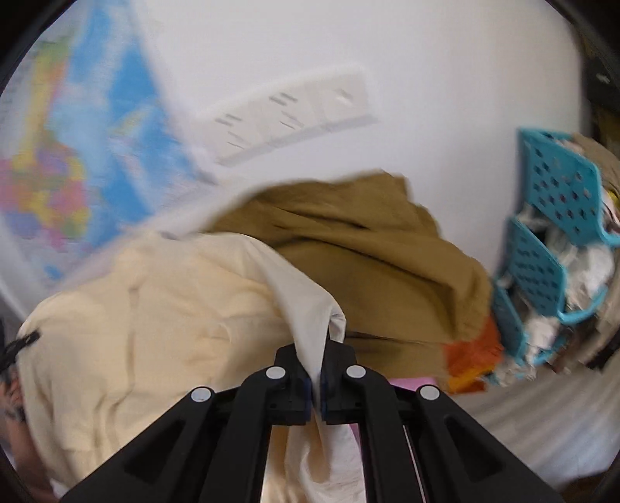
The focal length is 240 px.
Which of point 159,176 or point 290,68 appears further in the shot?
point 159,176

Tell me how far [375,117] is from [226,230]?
0.938 ft

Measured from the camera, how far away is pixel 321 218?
0.330m

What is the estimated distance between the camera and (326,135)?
1.044ft

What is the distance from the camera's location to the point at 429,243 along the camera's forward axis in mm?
276

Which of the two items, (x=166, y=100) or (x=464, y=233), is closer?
(x=166, y=100)

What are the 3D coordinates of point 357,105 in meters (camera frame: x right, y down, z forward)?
(0.068, -0.229, 0.284)

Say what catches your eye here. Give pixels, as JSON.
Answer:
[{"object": "pale yellow cotton shirt", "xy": [154, 310]}]

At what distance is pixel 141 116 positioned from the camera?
0.913 feet

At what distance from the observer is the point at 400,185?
359 millimetres

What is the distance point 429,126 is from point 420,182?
0.345 feet

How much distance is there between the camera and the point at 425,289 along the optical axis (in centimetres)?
26.2

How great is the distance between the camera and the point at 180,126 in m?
0.296

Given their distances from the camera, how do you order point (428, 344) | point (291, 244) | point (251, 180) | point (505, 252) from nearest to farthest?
point (428, 344), point (291, 244), point (251, 180), point (505, 252)

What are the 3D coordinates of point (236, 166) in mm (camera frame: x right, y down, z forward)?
(-129, -170, 377)

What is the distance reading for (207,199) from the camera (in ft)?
1.343

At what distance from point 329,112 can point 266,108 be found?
0.090m

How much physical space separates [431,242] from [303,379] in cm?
26.2
